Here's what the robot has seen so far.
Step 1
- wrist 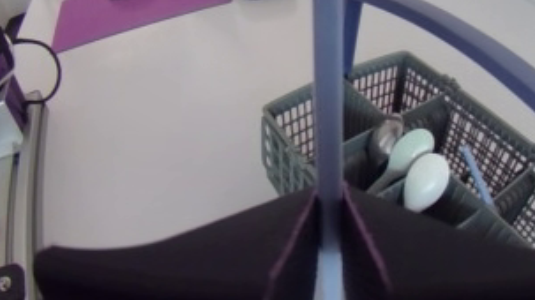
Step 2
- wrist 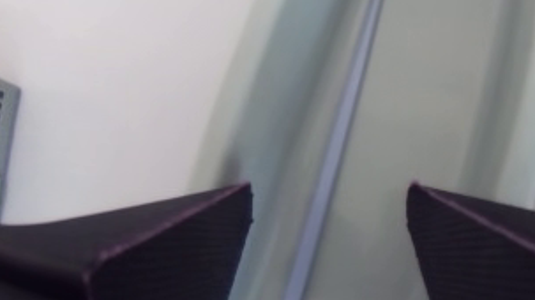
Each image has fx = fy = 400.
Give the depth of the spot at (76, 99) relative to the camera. Looks like 21.3 cm.
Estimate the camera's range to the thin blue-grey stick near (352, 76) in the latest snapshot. Roughly 15.5 cm from the viewpoint.
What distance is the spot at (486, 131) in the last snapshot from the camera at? Estimated at 12.9 cm.
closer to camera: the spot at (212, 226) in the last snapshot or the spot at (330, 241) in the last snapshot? The spot at (212, 226) in the last snapshot.
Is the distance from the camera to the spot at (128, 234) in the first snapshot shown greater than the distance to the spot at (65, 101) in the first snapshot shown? no
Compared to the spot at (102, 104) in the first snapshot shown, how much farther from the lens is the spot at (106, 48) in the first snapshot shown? 10.0 cm, approximately.
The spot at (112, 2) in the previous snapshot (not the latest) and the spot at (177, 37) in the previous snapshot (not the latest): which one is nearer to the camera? The spot at (177, 37) in the previous snapshot (not the latest), I think.
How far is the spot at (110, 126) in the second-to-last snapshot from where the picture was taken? It's roughly 48.8 cm from the lens.
